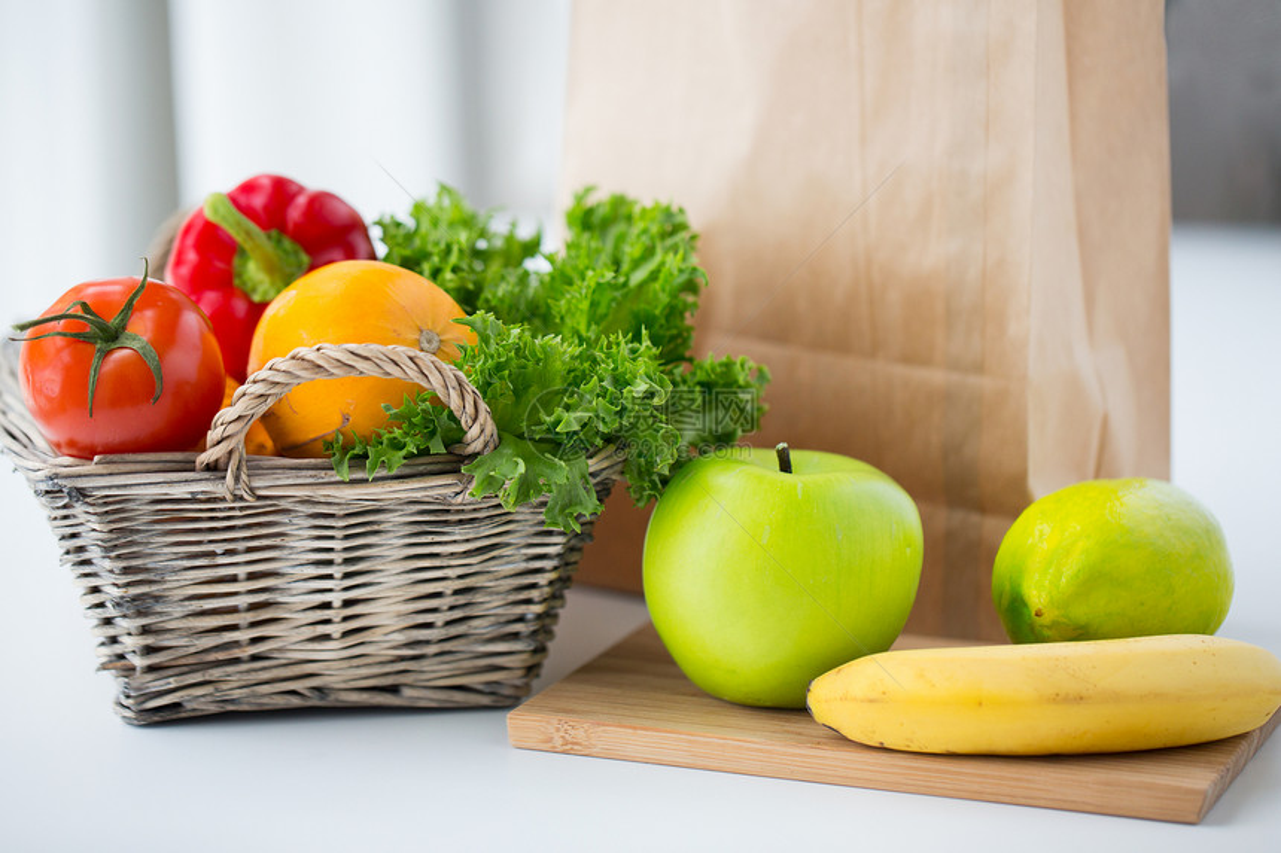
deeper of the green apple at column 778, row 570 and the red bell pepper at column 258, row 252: the red bell pepper
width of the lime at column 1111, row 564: 5.1 cm
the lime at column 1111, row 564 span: 7.7 cm
